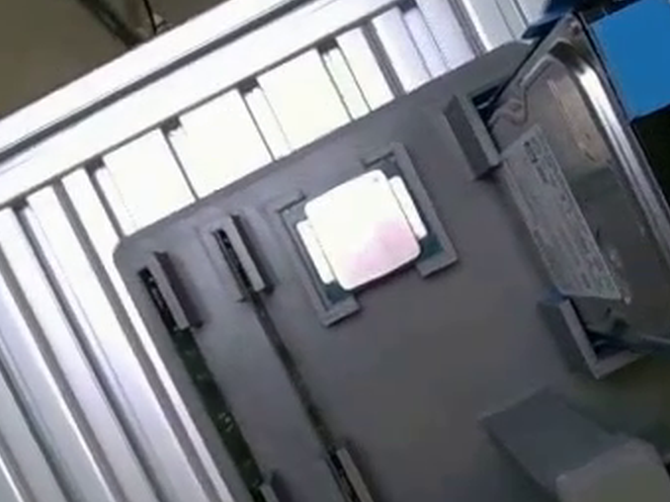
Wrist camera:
Tell me the distance from the viewpoint to pixel (133, 321).
Answer:
35.4 centimetres.
i need the depth for the small square silver chip located at (360, 230)
Answer:
33.1 centimetres.
How long would a straight line from pixel (350, 10) to the ram located at (210, 416) be?
Answer:
19.0 centimetres.
Estimate how far from the lens the ram located at (210, 416) is.
Answer:
32.6 centimetres.
distance camera the grey plastic holder tray located at (433, 396)
Answer:
34.1 centimetres.
For this image, determine the depth of pixel (58, 159).
Answer:
35.9 centimetres.
Pixel (595, 354) and pixel (350, 10): which one is nearer to the camera?
Answer:
Pixel (595, 354).
